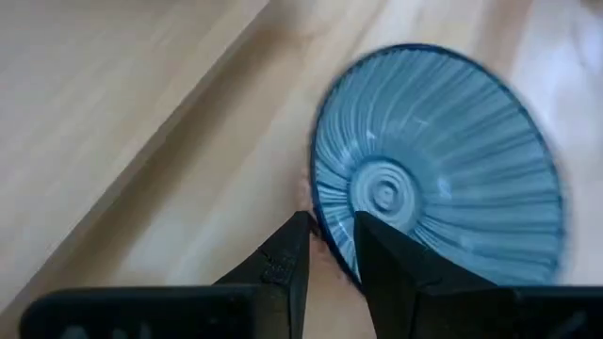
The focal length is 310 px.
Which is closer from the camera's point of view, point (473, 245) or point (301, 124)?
point (473, 245)

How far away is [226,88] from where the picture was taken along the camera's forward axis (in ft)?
0.534

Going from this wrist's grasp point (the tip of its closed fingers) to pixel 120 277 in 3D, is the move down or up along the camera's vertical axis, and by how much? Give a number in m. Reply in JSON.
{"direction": "down", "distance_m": 0.025}

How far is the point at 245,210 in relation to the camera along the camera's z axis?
0.487ft

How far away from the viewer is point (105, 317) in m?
0.036

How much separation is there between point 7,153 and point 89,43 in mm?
44

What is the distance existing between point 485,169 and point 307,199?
9.0 centimetres

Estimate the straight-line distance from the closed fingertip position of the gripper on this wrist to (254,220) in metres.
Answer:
0.052

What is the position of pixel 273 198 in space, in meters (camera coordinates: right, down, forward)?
(-0.015, 0.013, 0.154)

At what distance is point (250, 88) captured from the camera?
167mm

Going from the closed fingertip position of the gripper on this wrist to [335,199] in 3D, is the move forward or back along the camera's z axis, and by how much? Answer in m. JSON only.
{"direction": "forward", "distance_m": 0.036}

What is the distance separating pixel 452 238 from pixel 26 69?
17.9cm

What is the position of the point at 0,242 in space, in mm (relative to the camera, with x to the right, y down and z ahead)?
(-85, 20, 85)

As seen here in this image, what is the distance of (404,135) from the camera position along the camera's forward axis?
0.157 meters

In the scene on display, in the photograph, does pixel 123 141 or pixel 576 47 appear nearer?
pixel 123 141

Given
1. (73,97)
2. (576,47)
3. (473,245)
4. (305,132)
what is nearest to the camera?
(73,97)

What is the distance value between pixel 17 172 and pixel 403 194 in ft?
0.496

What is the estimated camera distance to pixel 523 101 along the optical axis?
0.236 m

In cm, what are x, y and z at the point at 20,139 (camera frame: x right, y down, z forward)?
(-8.7, -1.0, 9.2)

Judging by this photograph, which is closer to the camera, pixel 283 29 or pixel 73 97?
pixel 73 97

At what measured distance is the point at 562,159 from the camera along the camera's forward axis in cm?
23.0

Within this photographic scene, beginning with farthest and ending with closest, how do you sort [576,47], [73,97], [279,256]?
[576,47] → [73,97] → [279,256]

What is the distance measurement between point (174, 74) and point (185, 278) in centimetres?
8.5

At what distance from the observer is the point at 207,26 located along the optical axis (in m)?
0.123

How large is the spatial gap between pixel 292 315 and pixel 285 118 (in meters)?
0.121

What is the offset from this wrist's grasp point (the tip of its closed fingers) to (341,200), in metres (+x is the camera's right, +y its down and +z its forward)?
(0.008, -0.006, 0.037)

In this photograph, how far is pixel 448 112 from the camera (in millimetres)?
155
